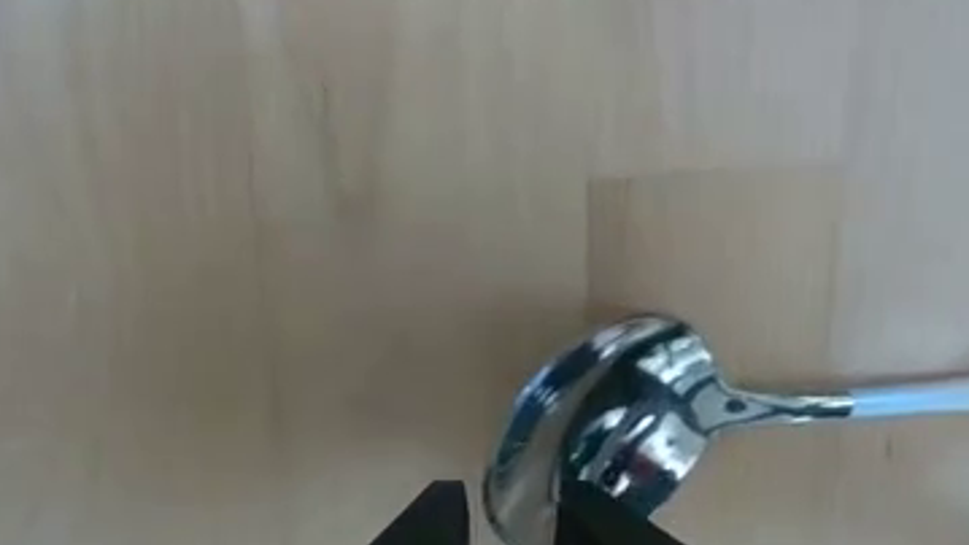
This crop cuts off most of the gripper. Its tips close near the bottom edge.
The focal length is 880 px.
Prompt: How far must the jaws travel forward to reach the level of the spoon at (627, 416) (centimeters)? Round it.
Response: 3

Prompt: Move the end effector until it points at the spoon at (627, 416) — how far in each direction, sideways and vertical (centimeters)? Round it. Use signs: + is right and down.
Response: [2, 0]

